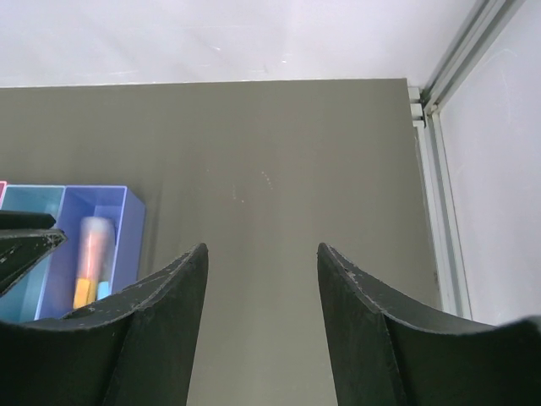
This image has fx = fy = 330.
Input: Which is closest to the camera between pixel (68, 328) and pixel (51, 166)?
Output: Closer: pixel (68, 328)
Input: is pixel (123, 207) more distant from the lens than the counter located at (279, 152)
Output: no
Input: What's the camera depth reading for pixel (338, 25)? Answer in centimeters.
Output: It's about 41.0 cm away.
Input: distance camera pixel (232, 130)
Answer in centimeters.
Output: 48.3 cm or so.
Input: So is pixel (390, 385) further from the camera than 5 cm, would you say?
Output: yes
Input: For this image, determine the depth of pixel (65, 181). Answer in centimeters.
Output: It's 47.2 cm away.
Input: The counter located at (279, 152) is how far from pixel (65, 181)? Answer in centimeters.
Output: Roughly 31.0 cm in a straight line.
